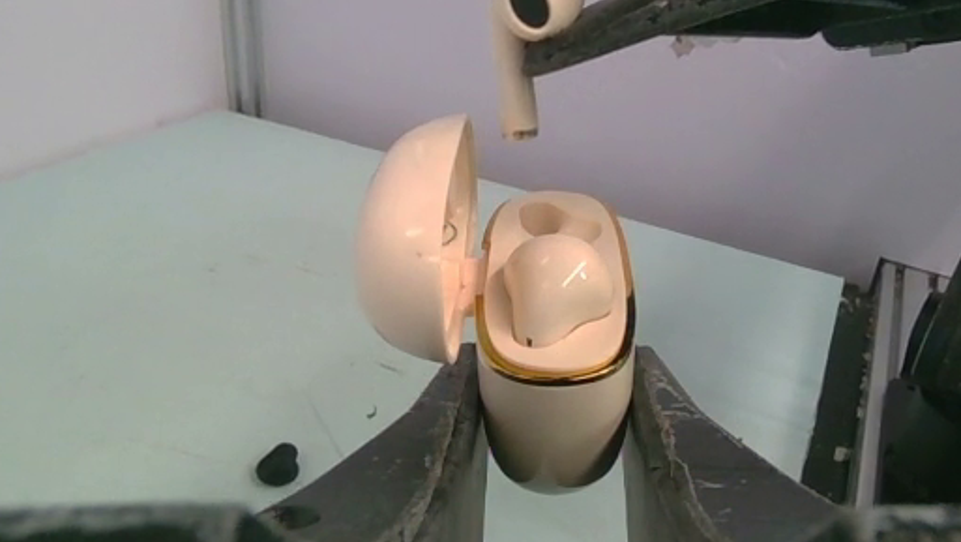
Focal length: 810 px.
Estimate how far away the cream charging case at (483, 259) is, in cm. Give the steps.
Physical span: about 4.9 cm
Edges: (387, 152), (625, 415)
Span in pixels = sqrt((625 - 387)^2 + (415 - 152)^2) = 355 px
Depth = focal length * physical span / span in pixels = 810 * 4.9 / 355 = 11.2 cm
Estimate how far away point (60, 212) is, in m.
0.661
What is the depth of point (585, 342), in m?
0.109
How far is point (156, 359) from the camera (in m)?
0.509
